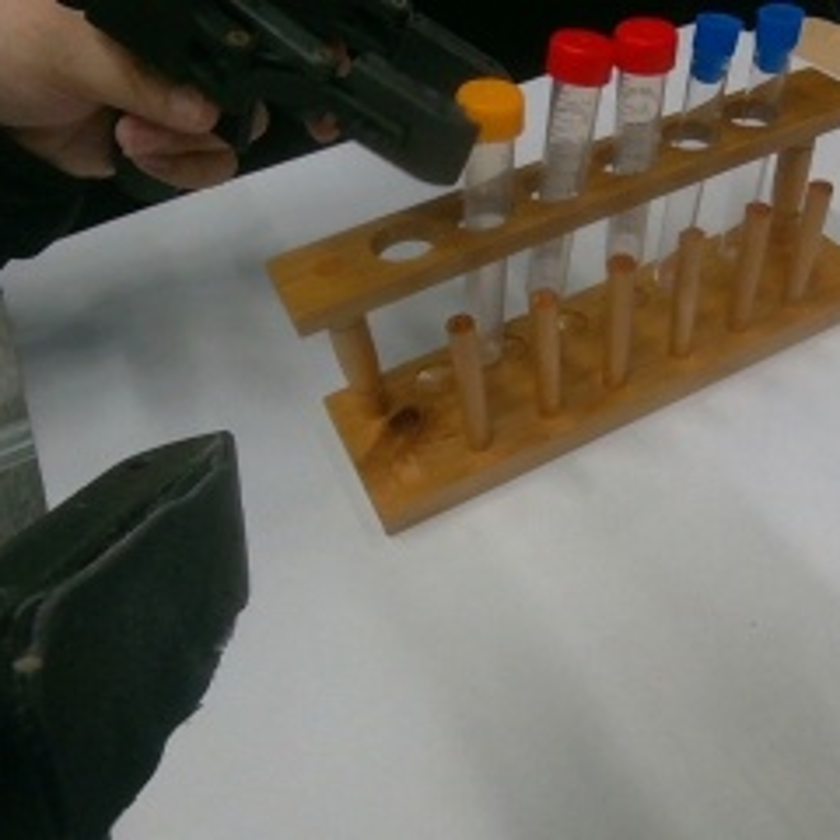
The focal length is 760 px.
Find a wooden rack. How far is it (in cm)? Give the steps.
Position in the image: (449, 421)
Edge pixels: (327, 398), (830, 186)
Apparent size = sqrt((830 - 327)**2 + (398 - 186)**2) = 546 px
True size ~ 21.2 cm
Distance = focal length * true size / apparent size = 760 * 21.2 / 546 = 29.5 cm
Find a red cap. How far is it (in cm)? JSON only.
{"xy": [579, 54], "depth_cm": 23.3}
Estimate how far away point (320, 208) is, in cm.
42.9
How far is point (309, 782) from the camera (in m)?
0.223
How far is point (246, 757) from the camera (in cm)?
23.0
